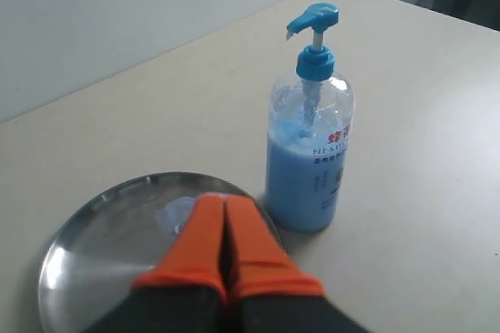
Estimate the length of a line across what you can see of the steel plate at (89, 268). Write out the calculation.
Physical size ≈ 22.7 cm
Opposite edges: (38, 308), (196, 173)
Apparent size = √((196 − 38)² + (308 − 173)²) = 208 px
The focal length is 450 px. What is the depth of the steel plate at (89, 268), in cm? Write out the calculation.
Depth = focal length × physical size / apparent size = 450 × 22.7 / 208 = 49.1 cm
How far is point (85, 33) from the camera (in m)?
0.717
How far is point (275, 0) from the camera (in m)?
1.005
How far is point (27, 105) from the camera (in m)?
0.707
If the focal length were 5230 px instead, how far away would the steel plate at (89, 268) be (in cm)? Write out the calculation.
Depth = focal length × physical size / apparent size = 5230 × 22.7 / 208 = 570.8 cm
